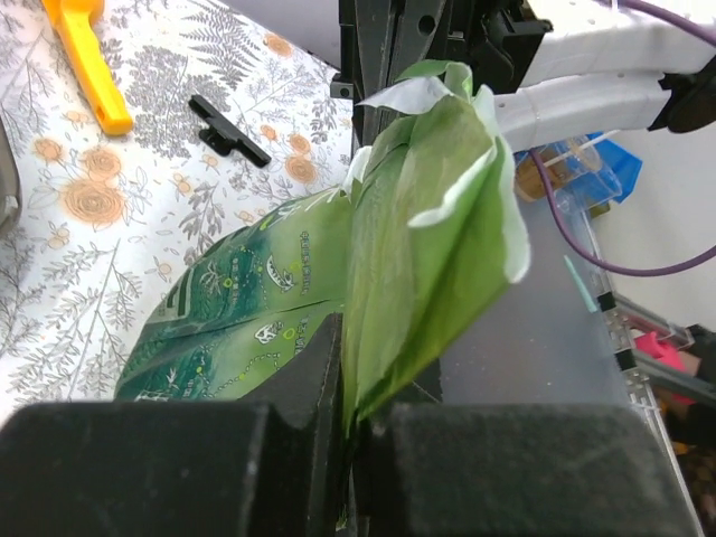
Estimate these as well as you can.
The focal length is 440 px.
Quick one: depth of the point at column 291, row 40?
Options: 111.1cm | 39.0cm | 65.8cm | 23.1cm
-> 65.8cm
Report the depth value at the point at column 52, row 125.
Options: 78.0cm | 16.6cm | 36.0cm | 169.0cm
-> 36.0cm
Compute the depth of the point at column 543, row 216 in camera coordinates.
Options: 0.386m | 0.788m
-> 0.788m
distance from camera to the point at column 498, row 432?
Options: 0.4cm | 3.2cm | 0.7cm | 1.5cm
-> 3.2cm
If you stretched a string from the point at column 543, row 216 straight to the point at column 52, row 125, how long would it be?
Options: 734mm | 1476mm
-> 734mm
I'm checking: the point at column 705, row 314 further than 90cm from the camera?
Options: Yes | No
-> Yes
